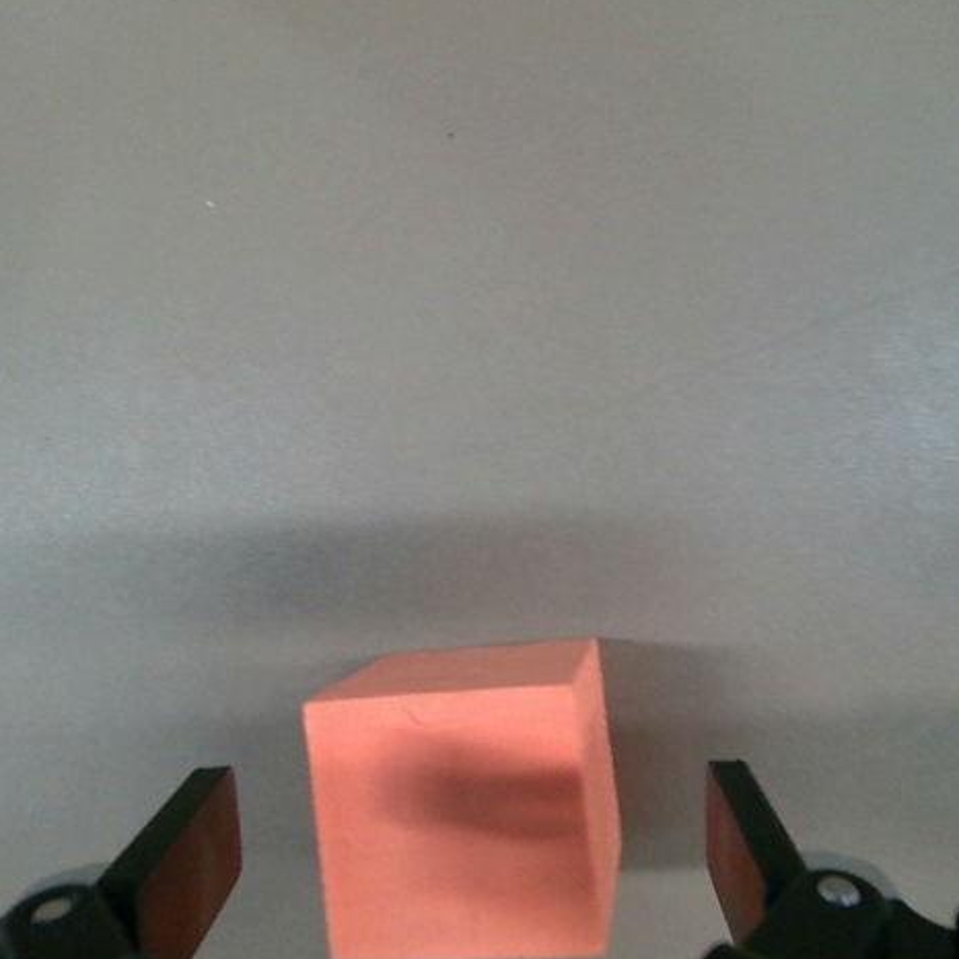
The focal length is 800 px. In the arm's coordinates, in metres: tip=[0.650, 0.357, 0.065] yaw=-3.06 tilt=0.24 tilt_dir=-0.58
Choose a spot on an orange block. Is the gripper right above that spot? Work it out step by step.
Orange block: at (466, 799)
Spot straight below the gripper: (482, 764)
Gap right in the picture: about -0.004 m
Gap up in the picture: about -0.008 m
Picture right, in the arm's axes = (cos(yaw), sin(yaw)) = (cos(-3.06), sin(-3.06)) = (-0.997, -0.082)
Picture up, in the arm's axes = (-sin(yaw), cos(yaw)) = (0.082, -0.997)
Move = gap right * picture right + gap up * picture up = -0.004 * (-0.997, -0.082) + (-0.008) * (0.082, -0.997) = (0.003, 0.008) m
New position = tip + move = (0.650, 0.357) + (0.003, 0.008) = (0.653, 0.365) m
Length of the move = sqrt(0.003^2 + 0.008^2) = 0.009 m
Lined up (within 0.02 m)? 0.009 < 0.02, so yes
